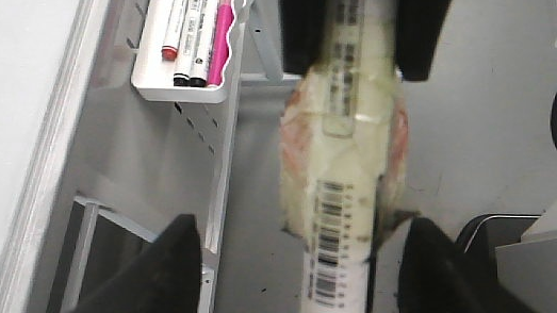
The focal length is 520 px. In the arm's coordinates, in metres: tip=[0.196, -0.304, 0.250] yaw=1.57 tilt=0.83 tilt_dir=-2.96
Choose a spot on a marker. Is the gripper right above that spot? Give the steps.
Marker: pixel (334, 275)
Going straight down, the gripper lands at: (300, 253)
Offset right in the picture: about 0.009 m
Offset up in the picture: about -0.007 m
Picture right, in the arm's axes = (cos(yaw), sin(yaw)) = (cos(1.57), sin(1.57)) = (0.001, 1.000)
Picture up, in the arm's axes = (-sin(yaw), cos(yaw)) = (-1.000, 0.001)
Move = offset right * picture right + offset up * picture up = 0.009 * (0.001, 1.000) + (-0.007) * (-1.000, 0.001) = (0.007, 0.009) m
Goal = tip + move = (0.196, -0.304) + (0.007, 0.009) = (0.203, -0.295) m
Length of the move = sqrt(0.007^2 + 0.009^2) = 0.011 m
Lined up (within 0.02 m)? 0.011 < 0.02, so yes
